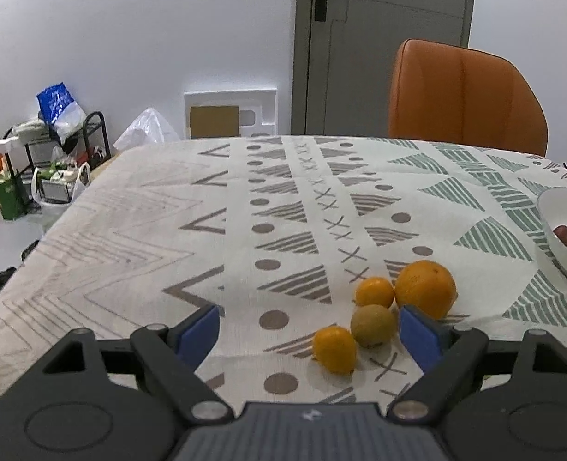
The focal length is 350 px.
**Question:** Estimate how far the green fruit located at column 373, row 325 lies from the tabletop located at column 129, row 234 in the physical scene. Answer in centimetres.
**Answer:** 22.1

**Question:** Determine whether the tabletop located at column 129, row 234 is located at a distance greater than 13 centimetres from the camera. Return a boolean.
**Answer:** true

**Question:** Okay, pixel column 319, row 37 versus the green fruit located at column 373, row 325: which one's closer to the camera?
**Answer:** green fruit located at column 373, row 325

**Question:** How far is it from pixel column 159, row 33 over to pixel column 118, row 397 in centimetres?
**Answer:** 175.3

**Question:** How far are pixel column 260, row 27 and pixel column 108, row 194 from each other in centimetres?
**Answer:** 139.6

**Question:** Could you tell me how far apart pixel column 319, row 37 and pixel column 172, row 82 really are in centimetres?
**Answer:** 74.7

